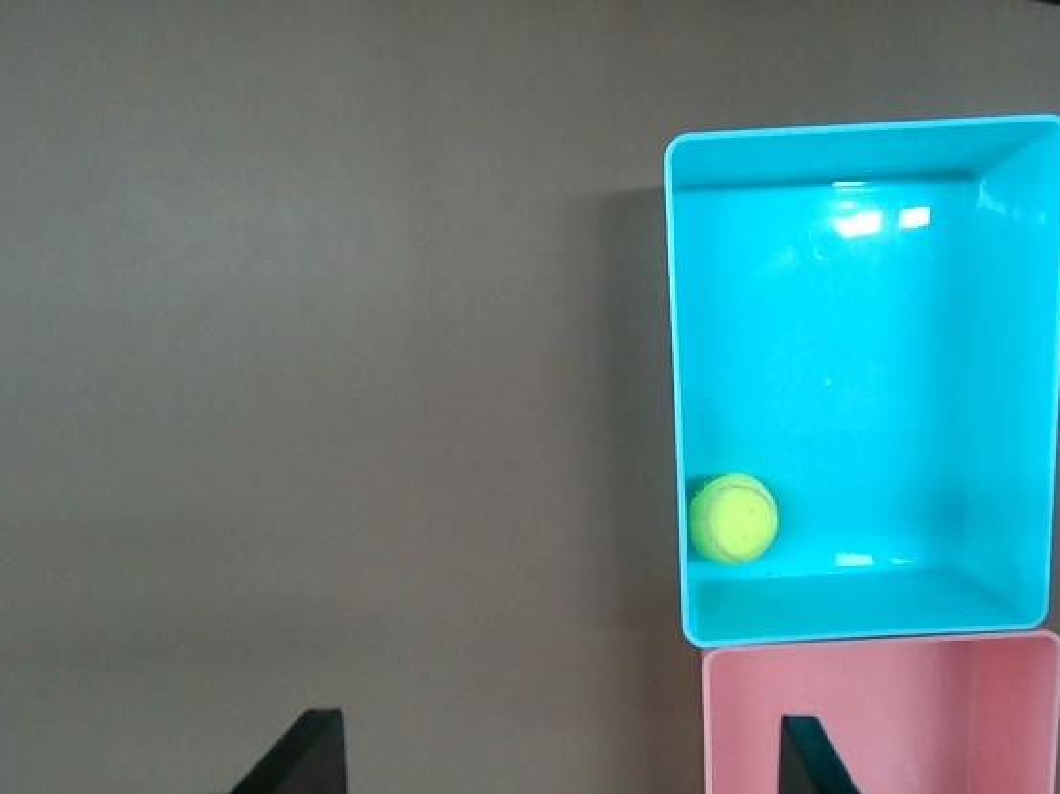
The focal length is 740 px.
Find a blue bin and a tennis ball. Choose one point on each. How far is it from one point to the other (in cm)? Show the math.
Blue bin: at (869, 272), depth ≈ 55.0 cm
Tennis ball: at (733, 515), depth ≈ 52.3 cm
Offset in the image plane ≈ 20.8 cm
Depth offset = 55.0 - 52.3 = 2.7 cm
Distance = sqrt(offset in the image plane^2 + depth offset^2) = sqrt(20.8^2 + 2.7^2) = 21.0 cm
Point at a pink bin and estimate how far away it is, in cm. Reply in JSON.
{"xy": [942, 726], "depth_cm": 60.9}
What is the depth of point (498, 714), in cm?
61.1
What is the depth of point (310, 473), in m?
0.576
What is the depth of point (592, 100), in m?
0.529
